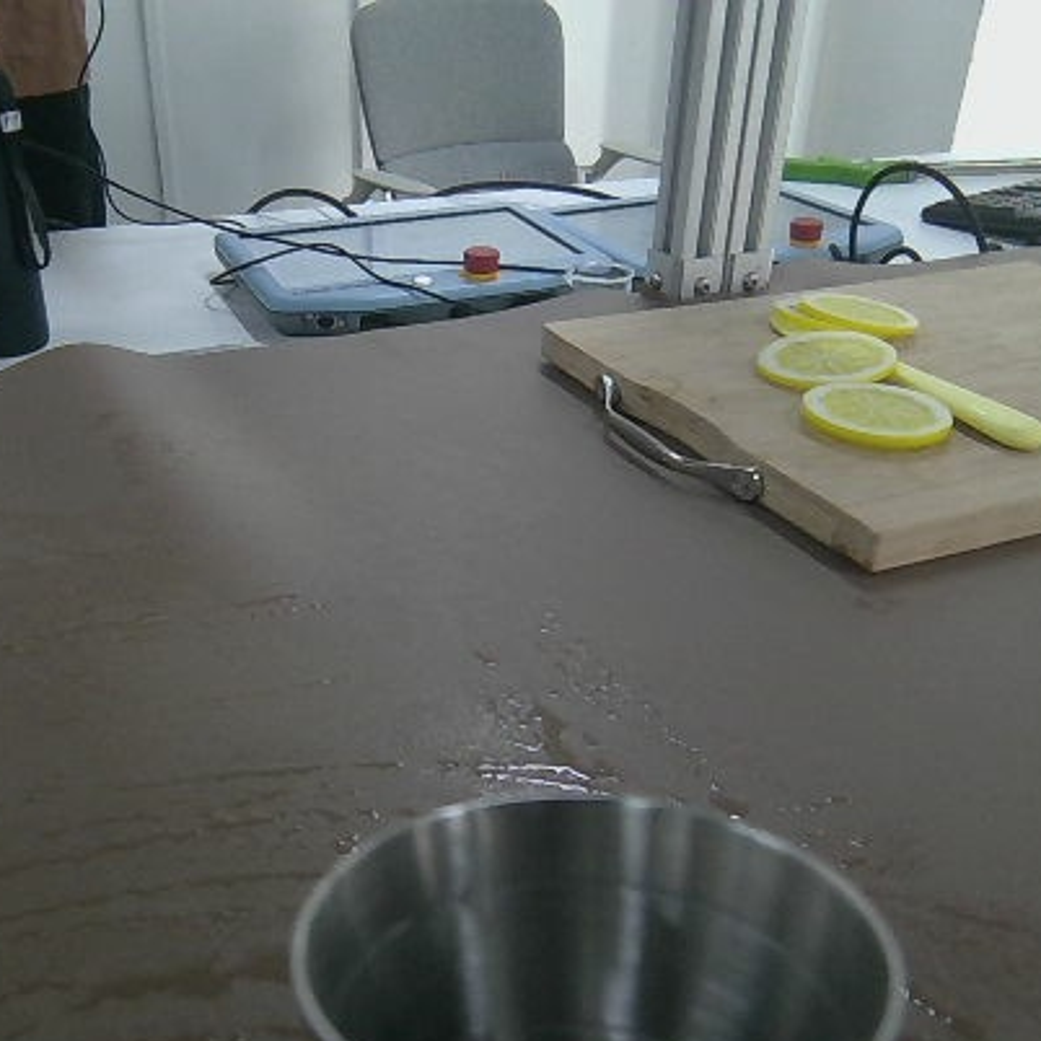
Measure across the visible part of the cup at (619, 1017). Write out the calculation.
Real size ~ 8.2 cm
Edges: (304, 1017), (905, 1017)
Apparent size = 905 - 304 = 601 px
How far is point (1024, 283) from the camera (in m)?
0.668
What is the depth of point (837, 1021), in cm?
17.9
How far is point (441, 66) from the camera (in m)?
2.101
